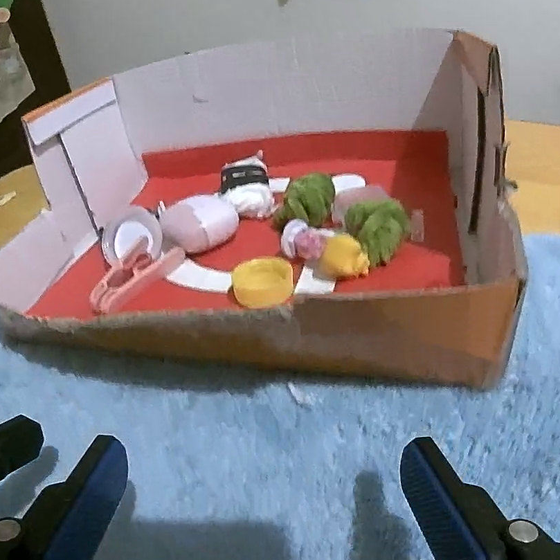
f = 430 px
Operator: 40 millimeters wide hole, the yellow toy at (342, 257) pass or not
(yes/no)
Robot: Yes
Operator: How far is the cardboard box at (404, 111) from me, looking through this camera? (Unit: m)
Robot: Looks like 0.262 meters.
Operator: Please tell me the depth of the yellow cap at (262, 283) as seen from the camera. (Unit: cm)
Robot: Somewhere near 20.6 centimeters.
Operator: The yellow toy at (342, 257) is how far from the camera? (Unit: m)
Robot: Maybe 0.199 meters.
